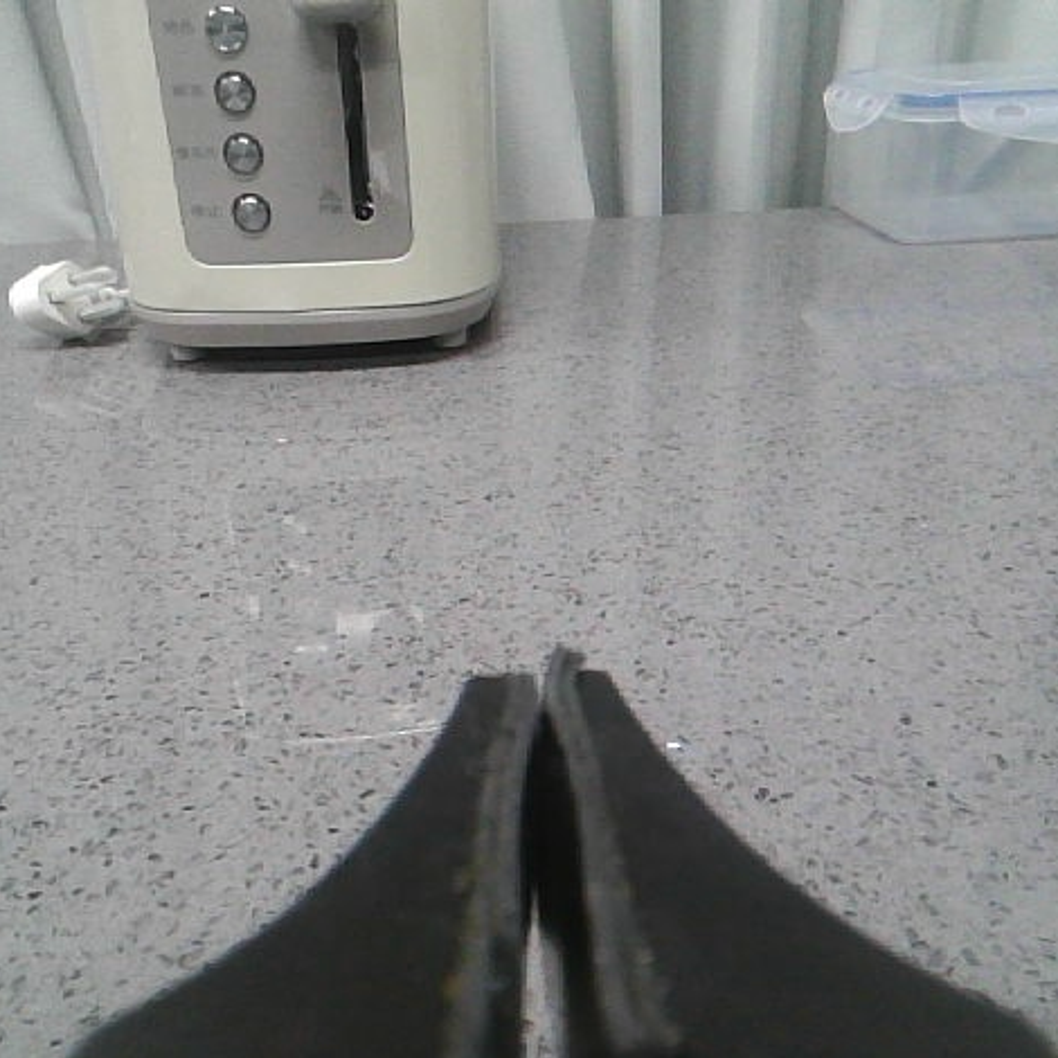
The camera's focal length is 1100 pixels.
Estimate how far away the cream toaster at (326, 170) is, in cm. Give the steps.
True size ≈ 14.7 cm
Opposite edges: (100, 180), (494, 164)
Size in pixels = √((494 − 100)² + (180 − 164)²) = 394 px
Distance = focal length × true size / size in pixels = 1100 × 14.7 / 394 = 41.0 cm
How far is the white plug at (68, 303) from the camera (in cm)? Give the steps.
True size ≈ 3.4 cm
Opposite edges: (68, 262), (68, 343)
Size in pixels = 343 − 262 = 81 px
Distance = focal length × true size / size in pixels = 1100 × 3.4 / 81 = 46.2 cm
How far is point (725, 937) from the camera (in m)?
0.069
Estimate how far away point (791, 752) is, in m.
0.226
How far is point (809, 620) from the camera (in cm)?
27.0
